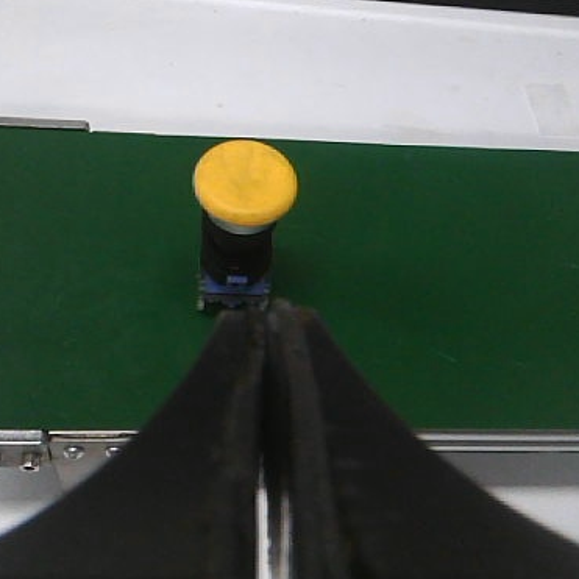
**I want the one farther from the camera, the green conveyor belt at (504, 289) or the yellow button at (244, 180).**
The green conveyor belt is the more distant one.

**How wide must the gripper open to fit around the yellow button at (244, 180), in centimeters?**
3.7 cm wide.

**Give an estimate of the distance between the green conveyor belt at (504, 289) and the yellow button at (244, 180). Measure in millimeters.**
approx 148 mm

